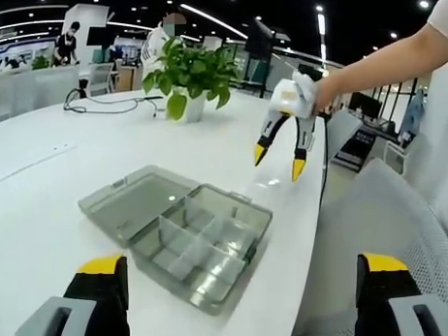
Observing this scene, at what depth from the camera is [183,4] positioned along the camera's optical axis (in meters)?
3.912

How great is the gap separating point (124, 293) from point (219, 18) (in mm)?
5901

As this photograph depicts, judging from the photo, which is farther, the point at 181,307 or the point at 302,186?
the point at 302,186

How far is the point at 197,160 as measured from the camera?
18.43 inches

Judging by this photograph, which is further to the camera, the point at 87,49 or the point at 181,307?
the point at 87,49

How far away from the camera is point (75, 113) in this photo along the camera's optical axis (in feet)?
2.119

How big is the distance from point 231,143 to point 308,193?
0.916 ft

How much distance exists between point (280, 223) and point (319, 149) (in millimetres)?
525

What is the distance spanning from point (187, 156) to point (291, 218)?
0.272 metres

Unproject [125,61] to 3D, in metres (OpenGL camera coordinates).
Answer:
(-2.621, 2.753, -4.361)

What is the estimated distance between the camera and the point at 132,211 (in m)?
0.252

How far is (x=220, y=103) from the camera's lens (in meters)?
0.706

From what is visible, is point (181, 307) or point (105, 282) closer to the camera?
point (105, 282)

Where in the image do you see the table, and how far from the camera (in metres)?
[279, 156], 0.587 metres

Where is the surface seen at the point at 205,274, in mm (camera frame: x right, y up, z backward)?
(-23, -125, -217)

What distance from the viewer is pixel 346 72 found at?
0.330 m

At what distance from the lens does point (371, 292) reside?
58 mm

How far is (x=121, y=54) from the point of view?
4269 millimetres
